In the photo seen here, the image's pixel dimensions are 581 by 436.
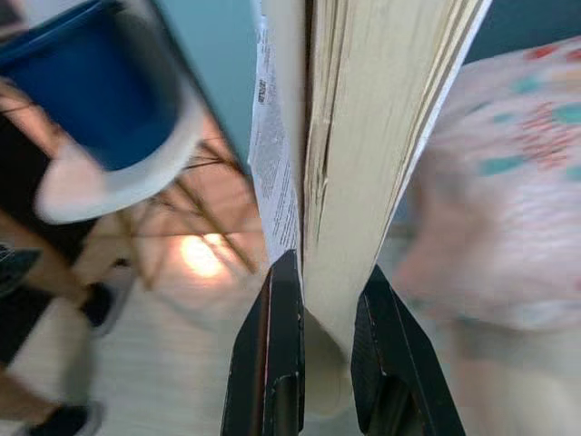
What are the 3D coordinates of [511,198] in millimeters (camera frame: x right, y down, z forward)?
(196, -14, 326)

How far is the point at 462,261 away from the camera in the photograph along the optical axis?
1.155 feet

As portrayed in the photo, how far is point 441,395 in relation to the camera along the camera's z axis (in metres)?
0.06

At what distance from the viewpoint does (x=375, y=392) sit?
70 mm

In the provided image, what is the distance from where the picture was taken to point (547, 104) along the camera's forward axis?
0.34 m

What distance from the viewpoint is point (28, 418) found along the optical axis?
953 millimetres

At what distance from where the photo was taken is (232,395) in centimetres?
6.4

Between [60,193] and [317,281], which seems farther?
[60,193]

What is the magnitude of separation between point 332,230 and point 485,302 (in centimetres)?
34.5

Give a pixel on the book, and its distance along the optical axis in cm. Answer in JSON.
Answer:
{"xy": [354, 154], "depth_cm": 6.2}

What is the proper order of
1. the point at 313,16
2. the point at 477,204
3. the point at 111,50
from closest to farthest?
the point at 313,16 < the point at 477,204 < the point at 111,50

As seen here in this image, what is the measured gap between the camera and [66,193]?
2.851ft

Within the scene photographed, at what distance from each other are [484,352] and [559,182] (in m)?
0.18

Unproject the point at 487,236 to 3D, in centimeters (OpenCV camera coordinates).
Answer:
(17.9, 2.1, 33.6)

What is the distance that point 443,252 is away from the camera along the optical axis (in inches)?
14.41

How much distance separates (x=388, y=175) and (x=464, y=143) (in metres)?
0.36

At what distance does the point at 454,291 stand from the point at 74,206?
815 mm

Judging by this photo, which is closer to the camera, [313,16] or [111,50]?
[313,16]
